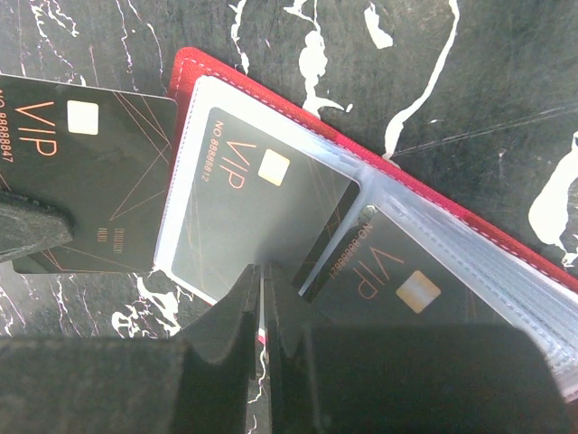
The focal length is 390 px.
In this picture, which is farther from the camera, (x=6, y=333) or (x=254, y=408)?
(x=6, y=333)

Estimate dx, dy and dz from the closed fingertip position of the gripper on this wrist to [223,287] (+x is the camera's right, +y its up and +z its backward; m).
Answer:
(-0.011, -0.010, -0.011)

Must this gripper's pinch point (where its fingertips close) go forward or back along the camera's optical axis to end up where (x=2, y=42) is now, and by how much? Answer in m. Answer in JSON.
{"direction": "forward", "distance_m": 0.022}

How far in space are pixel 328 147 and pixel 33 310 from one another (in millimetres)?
288

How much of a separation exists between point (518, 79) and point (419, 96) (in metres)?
0.023

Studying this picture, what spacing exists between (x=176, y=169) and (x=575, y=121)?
4.61 inches

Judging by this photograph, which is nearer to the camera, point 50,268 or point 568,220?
point 568,220

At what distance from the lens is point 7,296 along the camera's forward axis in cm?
30.1

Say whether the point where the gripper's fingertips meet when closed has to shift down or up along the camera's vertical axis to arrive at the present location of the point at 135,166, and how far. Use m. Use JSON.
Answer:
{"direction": "up", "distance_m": 0.037}

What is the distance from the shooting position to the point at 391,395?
3.1cm

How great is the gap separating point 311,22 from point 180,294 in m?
0.138

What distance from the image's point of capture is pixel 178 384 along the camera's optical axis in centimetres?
3.1

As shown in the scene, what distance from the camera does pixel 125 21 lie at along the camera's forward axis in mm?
136

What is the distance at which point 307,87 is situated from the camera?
0.118m

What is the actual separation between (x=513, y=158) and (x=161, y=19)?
11.6cm

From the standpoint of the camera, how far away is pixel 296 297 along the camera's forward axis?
0.104 meters

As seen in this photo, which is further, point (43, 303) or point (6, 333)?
point (6, 333)

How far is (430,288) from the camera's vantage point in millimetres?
107

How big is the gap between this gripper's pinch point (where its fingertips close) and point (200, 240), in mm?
22

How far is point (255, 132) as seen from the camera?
0.121m

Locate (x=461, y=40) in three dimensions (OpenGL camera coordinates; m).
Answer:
(0.041, 0.043, -0.097)

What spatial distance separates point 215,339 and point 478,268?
68mm

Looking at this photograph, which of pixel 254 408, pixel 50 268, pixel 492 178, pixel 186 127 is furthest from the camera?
pixel 50 268

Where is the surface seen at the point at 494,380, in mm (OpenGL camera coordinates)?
(16, -13, -32)

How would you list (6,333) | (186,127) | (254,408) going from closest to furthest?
(254,408) < (186,127) < (6,333)

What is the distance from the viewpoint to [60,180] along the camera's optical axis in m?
0.129

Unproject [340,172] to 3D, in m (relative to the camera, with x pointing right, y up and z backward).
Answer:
(0.015, 0.013, -0.114)
